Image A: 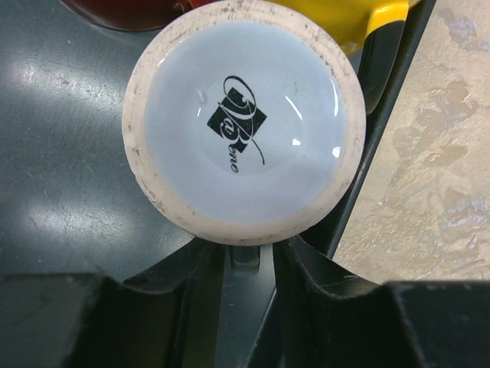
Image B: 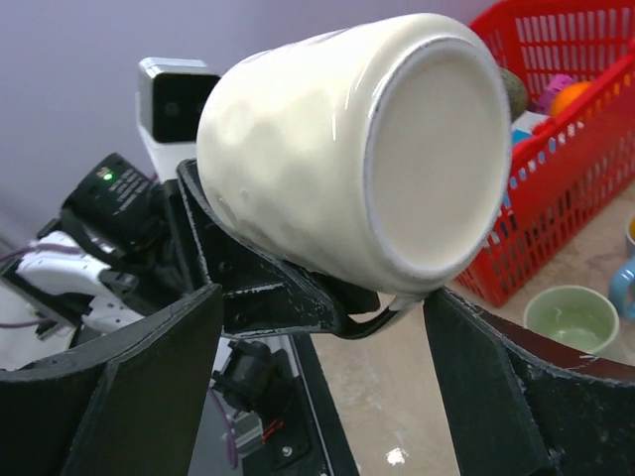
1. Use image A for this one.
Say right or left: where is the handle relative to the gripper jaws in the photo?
right
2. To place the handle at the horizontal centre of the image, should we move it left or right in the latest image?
left
